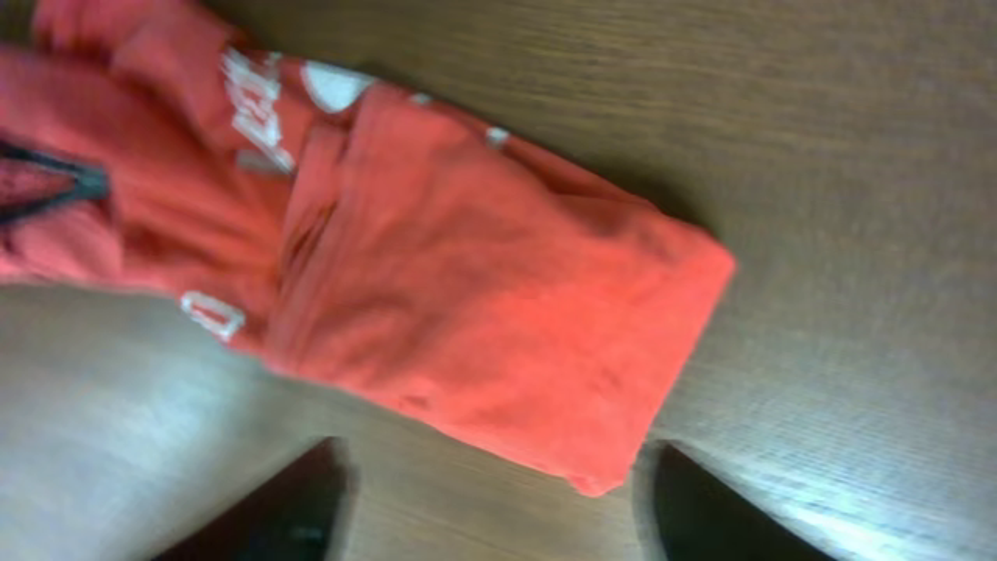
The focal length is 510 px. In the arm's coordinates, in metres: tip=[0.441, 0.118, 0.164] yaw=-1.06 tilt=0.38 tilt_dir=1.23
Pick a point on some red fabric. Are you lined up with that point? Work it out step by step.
Red fabric: at (430, 270)
Spot straight below the gripper: (575, 311)
Offset right in the image ≈ -0.069 m
Offset up in the image ≈ 0.018 m
Image right, in the arm's axes = (cos(yaw), sin(yaw)) = (cos(-1.06), sin(-1.06)) = (0.489, -0.872)
Image up, in the arm's axes = (-sin(yaw), cos(yaw)) = (0.872, 0.489)
Move = offset right × image right + offset up × image up = -0.069 × (0.489, -0.872) + 0.018 × (0.872, 0.489) = (-0.018, 0.069) m
Goal = tip + move = (0.441, 0.118) + (-0.018, 0.069) = (0.423, 0.187) m
Length of the move = √((-0.018)² + 0.069²) = 0.071 m
Lined up (within 0.02 m)? 0.071 ≥ 0.02, so no
